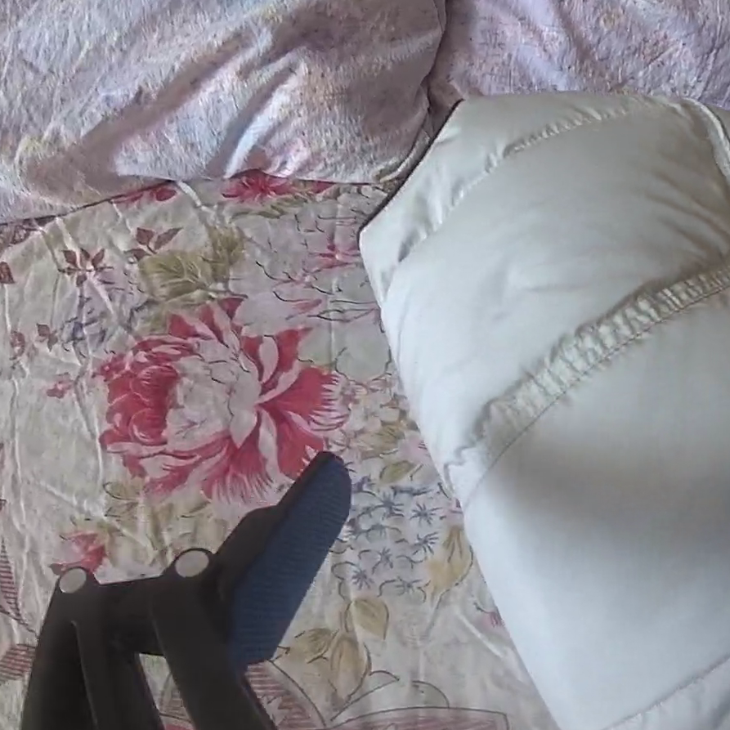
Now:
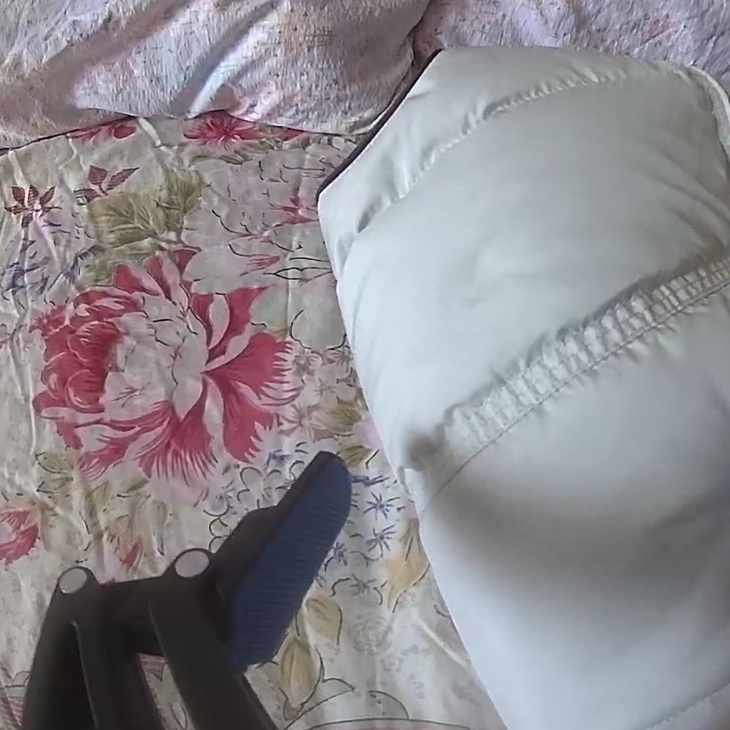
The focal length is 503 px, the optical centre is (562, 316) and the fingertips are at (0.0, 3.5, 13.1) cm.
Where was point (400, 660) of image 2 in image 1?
[441, 653]
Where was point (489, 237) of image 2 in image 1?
[512, 258]
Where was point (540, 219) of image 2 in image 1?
[555, 240]
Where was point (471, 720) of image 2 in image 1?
[507, 706]
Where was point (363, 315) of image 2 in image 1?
[405, 337]
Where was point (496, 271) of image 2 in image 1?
[520, 286]
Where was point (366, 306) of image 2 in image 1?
[408, 328]
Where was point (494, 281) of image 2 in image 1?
[519, 295]
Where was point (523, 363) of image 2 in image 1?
[548, 359]
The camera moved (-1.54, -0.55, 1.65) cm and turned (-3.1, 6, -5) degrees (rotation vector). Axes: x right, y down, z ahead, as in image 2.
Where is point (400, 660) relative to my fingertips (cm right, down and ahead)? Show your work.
Same point in image 1: (441, 653)
Lens distortion: too large to triangulate
Depth ≈ 13.0 cm
Right of the camera ≈ -5.3 cm
Down from the camera ≈ 11.3 cm
From the fingertips = (right, down, depth) - fingertips = (-5.3, 11.3, 13.0) - (0.0, 3.5, 13.1) = (-5.3, 7.8, -0.1) cm
Between the fingers? no
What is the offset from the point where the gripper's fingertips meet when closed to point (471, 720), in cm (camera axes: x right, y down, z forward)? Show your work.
Same point in image 1: (507, 706)
Lens distortion: too large to triangulate
Depth ≈ 12.4 cm
Right of the camera ≈ -3.0 cm
Down from the camera ≈ 13.3 cm
From the fingertips = (right, down, depth) - fingertips = (-3.0, 13.3, 12.4) - (0.0, 3.5, 13.1) = (-3.0, 9.8, -0.7) cm
Between the fingers? no
